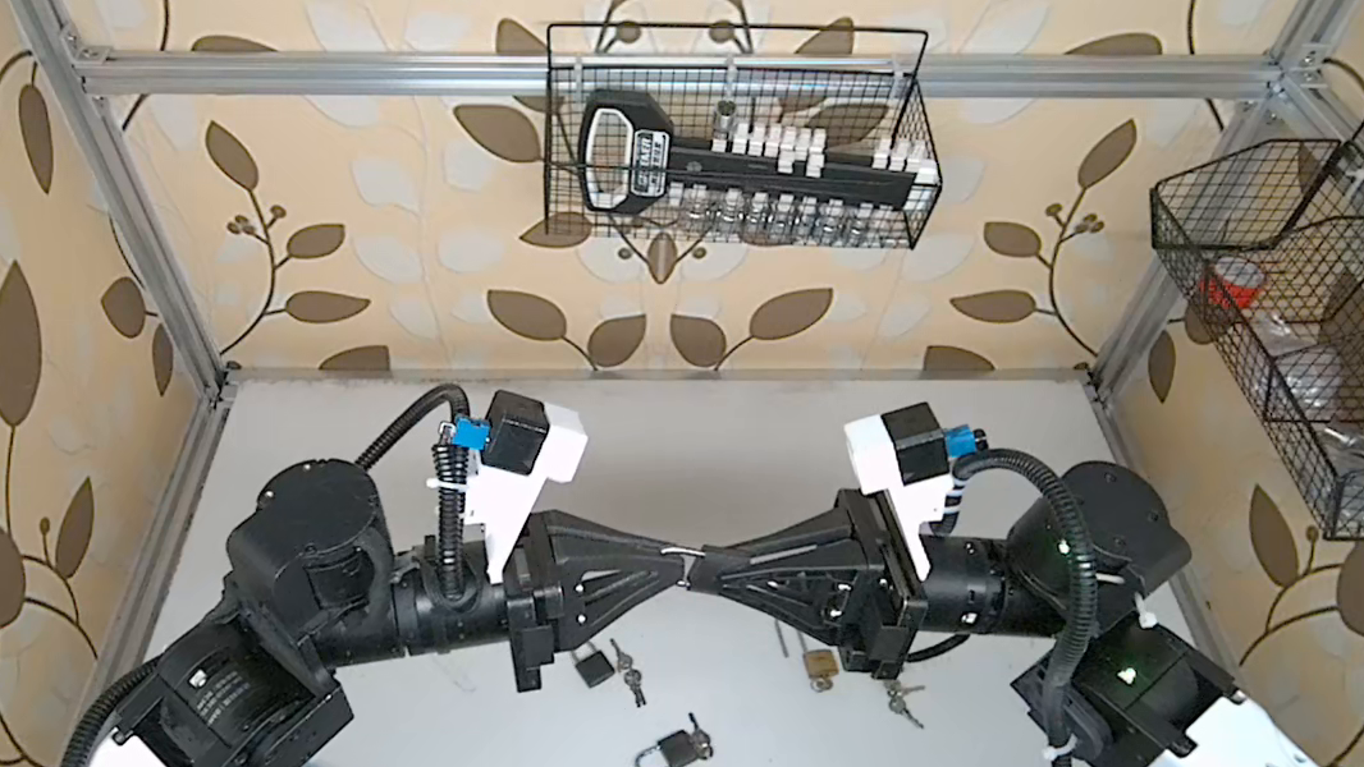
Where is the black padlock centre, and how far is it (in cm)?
(683, 747), 90.6 cm
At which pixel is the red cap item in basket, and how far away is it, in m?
(1235, 279), 0.884 m
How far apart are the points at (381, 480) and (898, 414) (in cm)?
26.4
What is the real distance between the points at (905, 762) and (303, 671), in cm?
66.9
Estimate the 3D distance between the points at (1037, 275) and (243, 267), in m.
0.963
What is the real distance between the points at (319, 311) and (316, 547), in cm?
84.8
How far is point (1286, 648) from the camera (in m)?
0.952
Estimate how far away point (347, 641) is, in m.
0.480
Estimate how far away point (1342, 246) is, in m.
0.834
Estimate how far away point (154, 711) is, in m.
0.445
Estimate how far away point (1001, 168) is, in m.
1.028
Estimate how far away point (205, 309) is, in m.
1.203
